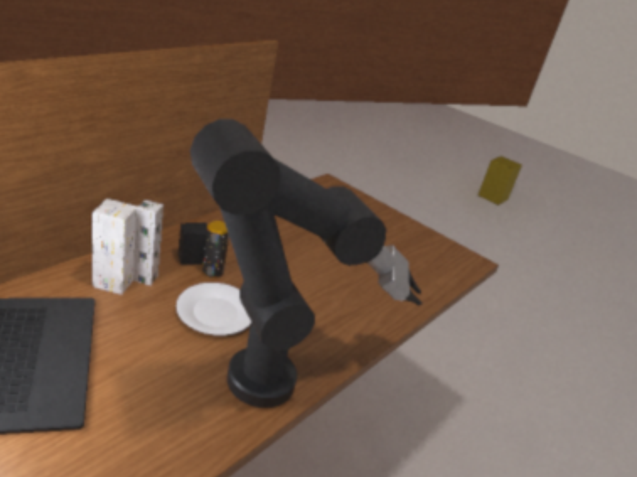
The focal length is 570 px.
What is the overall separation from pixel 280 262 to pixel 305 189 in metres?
0.126

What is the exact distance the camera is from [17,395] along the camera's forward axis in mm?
952

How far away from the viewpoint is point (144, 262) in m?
1.257

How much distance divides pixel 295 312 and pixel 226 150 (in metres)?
0.332

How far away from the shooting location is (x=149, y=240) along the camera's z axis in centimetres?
122.4

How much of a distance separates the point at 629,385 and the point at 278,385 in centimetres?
210.4

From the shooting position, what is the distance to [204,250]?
4.389 ft

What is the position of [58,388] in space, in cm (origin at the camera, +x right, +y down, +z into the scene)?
(-45.8, 26.5, 98.3)

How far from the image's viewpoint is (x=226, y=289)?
1.312 metres

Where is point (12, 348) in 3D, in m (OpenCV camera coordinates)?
(-0.572, 0.206, 1.035)

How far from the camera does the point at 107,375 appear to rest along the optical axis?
3.435 ft

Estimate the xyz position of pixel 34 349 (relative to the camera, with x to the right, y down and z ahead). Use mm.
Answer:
(-533, 210, 1042)

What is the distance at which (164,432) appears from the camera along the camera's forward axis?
973 mm

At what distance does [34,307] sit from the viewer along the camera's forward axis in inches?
44.62

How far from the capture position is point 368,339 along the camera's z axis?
4.234ft

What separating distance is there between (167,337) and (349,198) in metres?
0.480
